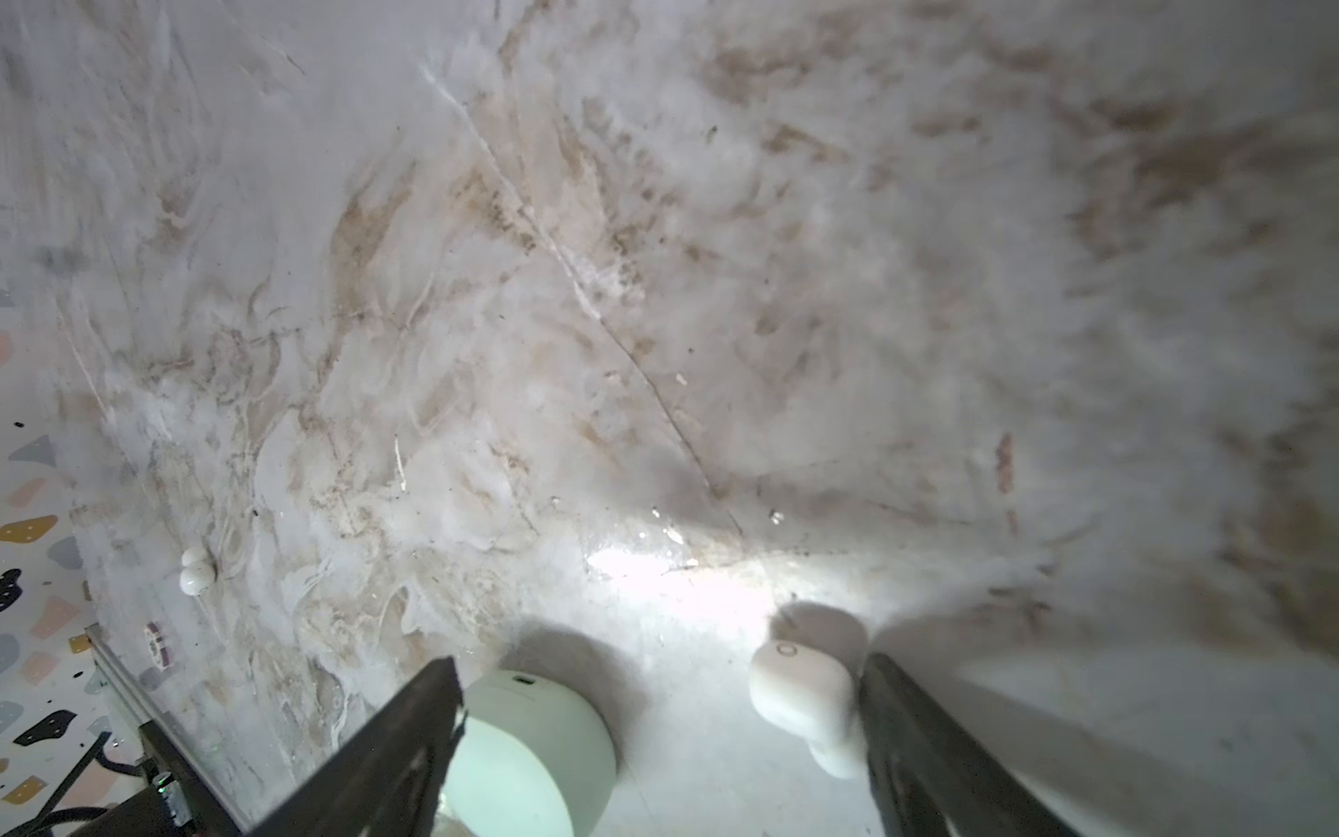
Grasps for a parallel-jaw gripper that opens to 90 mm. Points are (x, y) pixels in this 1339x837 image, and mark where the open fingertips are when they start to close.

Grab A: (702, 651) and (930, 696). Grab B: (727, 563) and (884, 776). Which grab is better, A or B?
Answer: A

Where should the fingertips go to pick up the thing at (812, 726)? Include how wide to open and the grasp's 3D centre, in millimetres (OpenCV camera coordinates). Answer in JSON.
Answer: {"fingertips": [[681, 647], [976, 766]], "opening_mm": 62, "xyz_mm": [32, 58, 102]}

